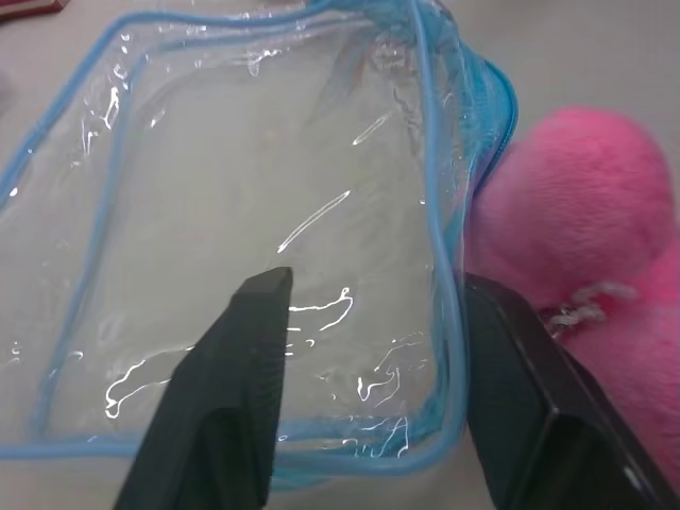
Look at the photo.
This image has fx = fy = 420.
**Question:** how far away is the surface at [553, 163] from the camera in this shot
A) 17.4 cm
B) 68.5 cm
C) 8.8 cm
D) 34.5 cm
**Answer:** C

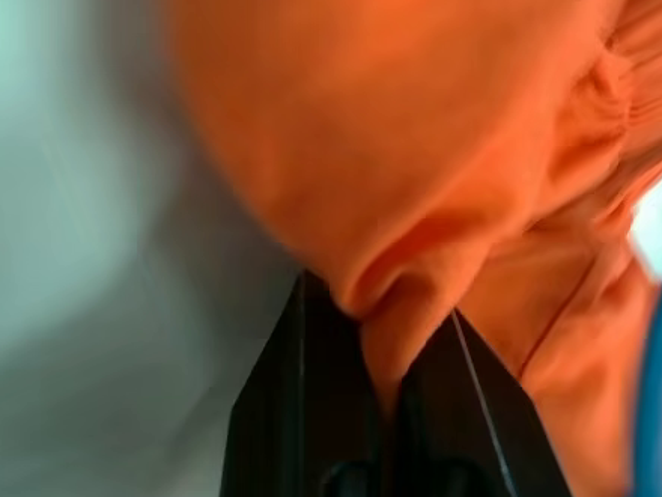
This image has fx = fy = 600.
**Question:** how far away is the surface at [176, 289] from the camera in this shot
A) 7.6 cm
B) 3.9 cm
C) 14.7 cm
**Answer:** A

